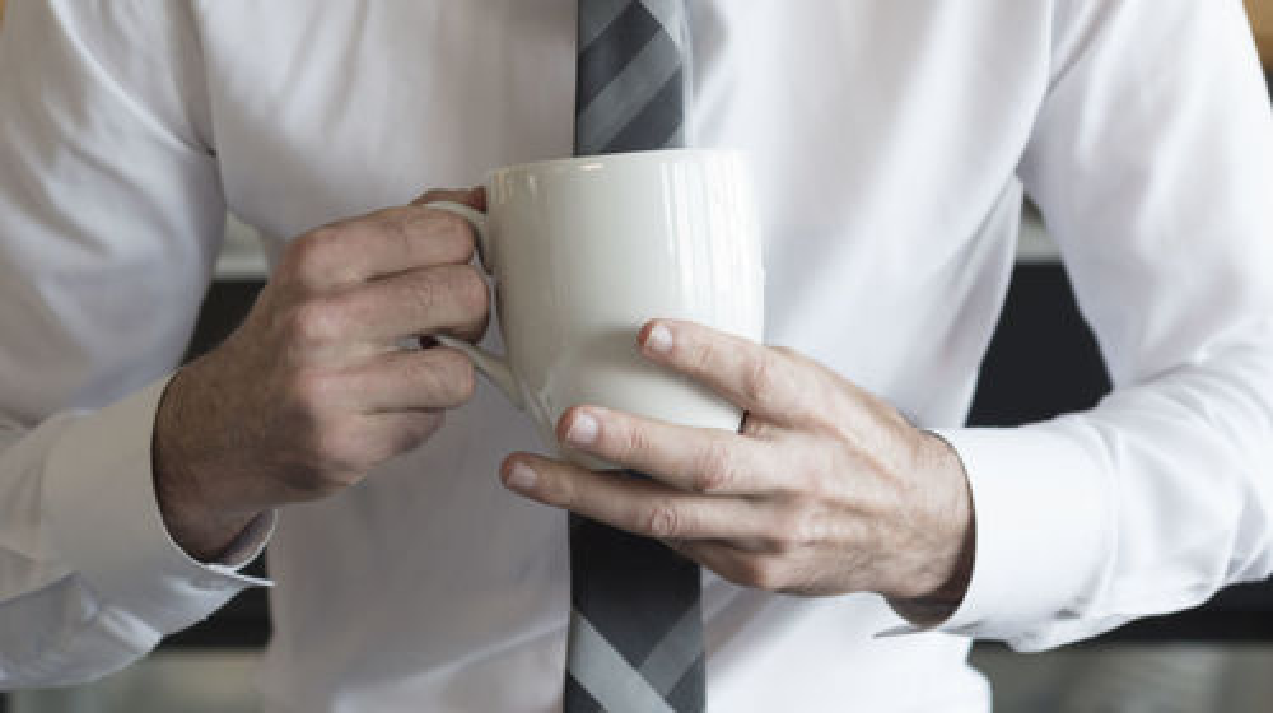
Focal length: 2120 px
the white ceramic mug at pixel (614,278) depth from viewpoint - 79.3 cm.
